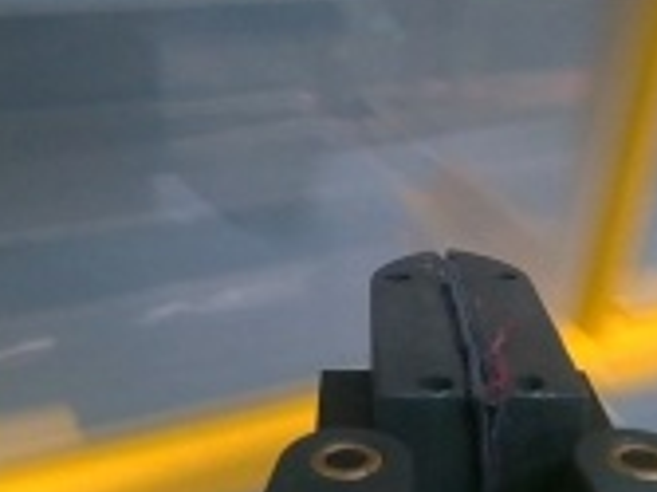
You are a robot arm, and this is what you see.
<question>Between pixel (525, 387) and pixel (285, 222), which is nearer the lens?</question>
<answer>The nearer to the camera, of pixel (285, 222) and pixel (525, 387), is pixel (525, 387).</answer>
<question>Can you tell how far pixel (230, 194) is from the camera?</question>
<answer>Pixel (230, 194) is at a depth of 121mm.</answer>
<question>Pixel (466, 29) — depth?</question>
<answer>Along the camera's viewing axis, pixel (466, 29) is 121mm out.</answer>
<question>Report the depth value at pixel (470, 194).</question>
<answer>In camera coordinates, pixel (470, 194) has a depth of 126mm.</answer>
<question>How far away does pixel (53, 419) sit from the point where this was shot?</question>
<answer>The distance between the lens and pixel (53, 419) is 125mm.</answer>
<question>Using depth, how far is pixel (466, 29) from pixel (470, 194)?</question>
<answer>A string stretched from pixel (466, 29) to pixel (470, 194) would measure 23mm.</answer>
